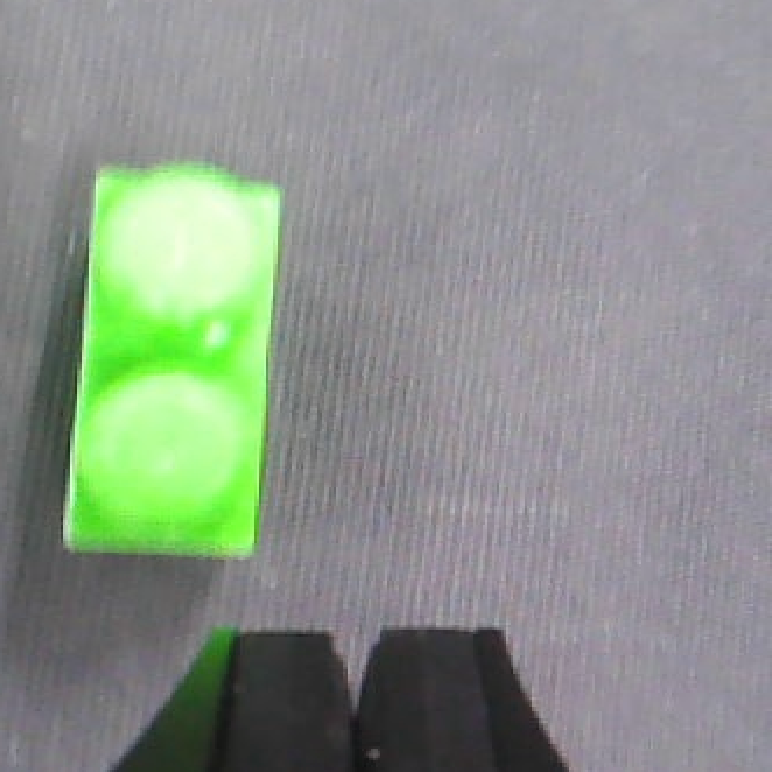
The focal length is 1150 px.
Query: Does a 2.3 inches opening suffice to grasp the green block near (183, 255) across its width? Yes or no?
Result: Yes.
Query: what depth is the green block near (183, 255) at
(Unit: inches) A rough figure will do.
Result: 7 inches.
